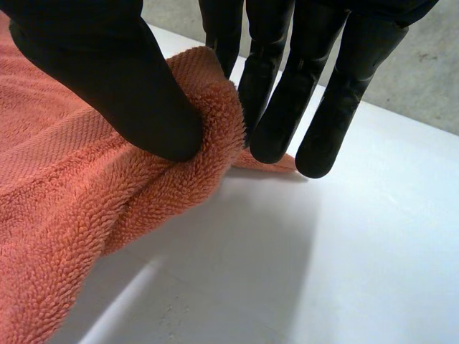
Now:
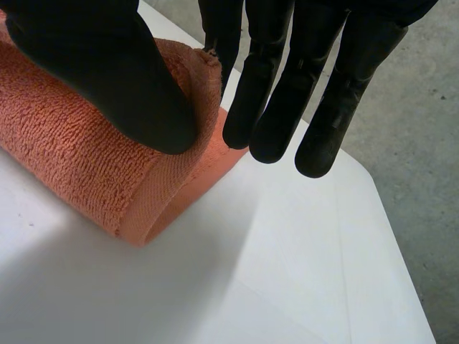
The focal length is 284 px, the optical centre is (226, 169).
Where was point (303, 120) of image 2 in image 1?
[409, 118]
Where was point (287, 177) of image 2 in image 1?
[456, 217]
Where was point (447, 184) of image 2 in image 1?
out of view
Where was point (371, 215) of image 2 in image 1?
out of view
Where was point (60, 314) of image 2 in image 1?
out of view
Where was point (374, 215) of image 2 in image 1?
out of view
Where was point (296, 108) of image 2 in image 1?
on the gripper
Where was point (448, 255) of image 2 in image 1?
out of view
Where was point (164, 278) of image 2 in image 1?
out of view
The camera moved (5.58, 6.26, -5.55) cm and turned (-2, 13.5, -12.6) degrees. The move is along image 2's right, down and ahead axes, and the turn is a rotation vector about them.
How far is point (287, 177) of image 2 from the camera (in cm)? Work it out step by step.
Same point in image 1: (456, 217)
Lens distortion: small
With the camera's turn undone = (456, 217) rotated by (2, -13.5, 12.6) degrees = (349, 236)
Disparity in x = 349 - 287 = 62 px
Pixels from centre = 349 - 226 = 123 px
Depth = (focal length * move right - pixels from centre * move ahead) / disparity = (284 * 5.58 - 123 * (-5.55)) / 62 = (1584.72 - (-682.65)) / 62 = 2267.37 / 62 = 36.6 cm
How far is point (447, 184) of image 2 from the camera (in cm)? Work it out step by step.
Same point in image 1: out of view, so can't triangulate
Estimated depth ~ 64.2 cm
